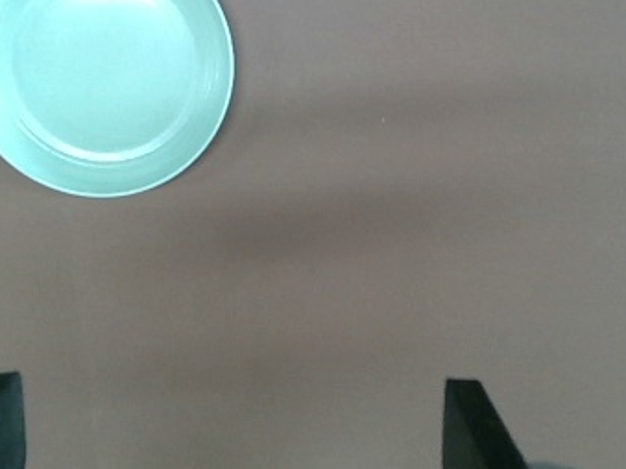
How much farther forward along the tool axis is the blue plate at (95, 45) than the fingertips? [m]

0.384 metres.

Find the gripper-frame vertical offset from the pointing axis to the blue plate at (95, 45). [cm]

Up by 8.1 centimetres.

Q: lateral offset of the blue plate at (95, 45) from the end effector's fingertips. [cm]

Left by 12.9 centimetres.

